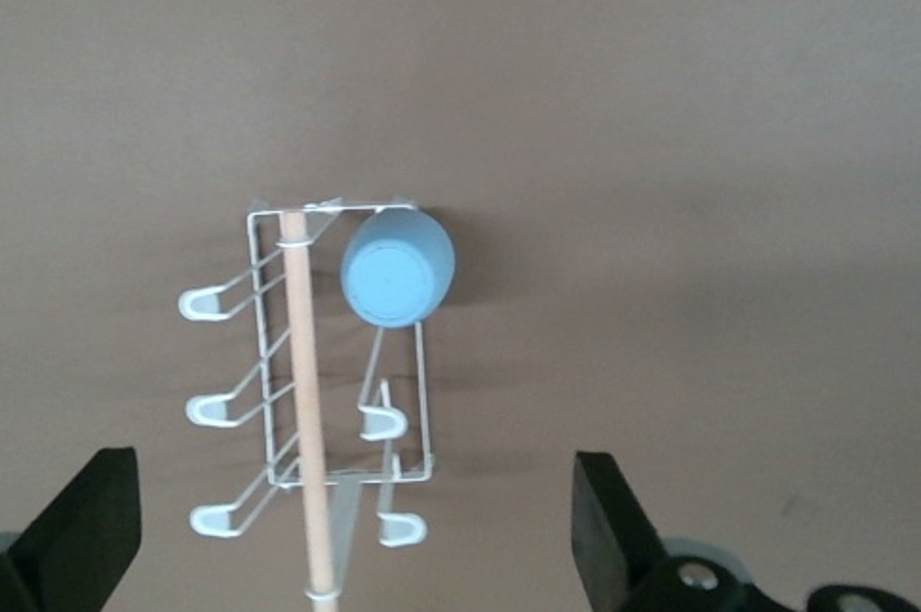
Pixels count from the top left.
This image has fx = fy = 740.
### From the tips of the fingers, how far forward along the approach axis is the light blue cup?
About 10.7 in

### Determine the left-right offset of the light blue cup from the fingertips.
0.3 in to the right

